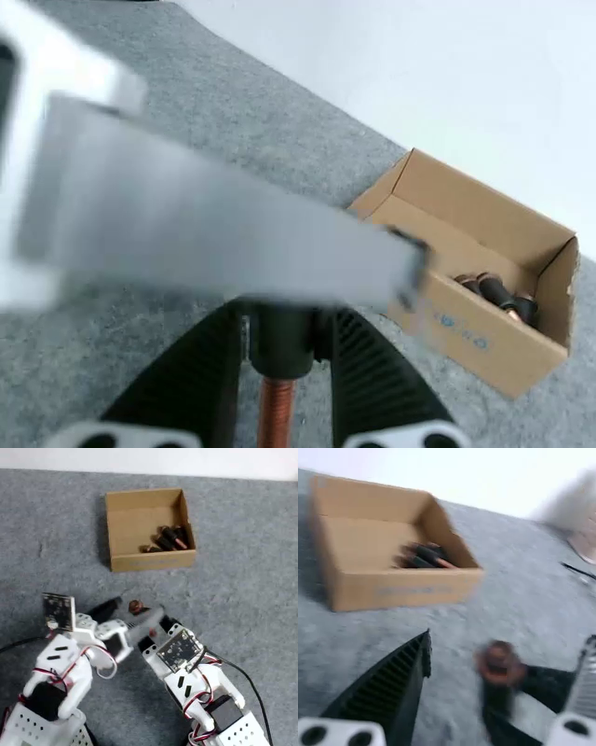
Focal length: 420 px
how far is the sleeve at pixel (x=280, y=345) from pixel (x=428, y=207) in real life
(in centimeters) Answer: ~29.9 cm
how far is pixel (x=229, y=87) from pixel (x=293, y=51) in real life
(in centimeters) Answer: ~11.4 cm
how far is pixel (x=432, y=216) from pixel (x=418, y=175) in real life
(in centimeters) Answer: ~4.1 cm
